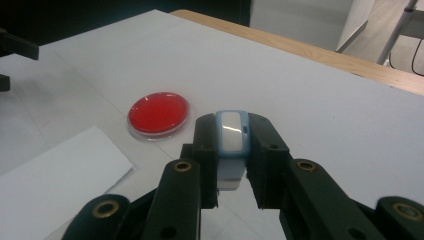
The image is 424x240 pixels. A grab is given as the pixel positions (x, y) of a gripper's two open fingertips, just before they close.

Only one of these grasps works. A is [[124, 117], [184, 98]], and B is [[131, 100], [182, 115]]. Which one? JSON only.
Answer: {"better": "A", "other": "finger_hits_object"}

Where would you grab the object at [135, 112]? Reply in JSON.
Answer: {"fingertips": [[125, 127], [193, 108]]}

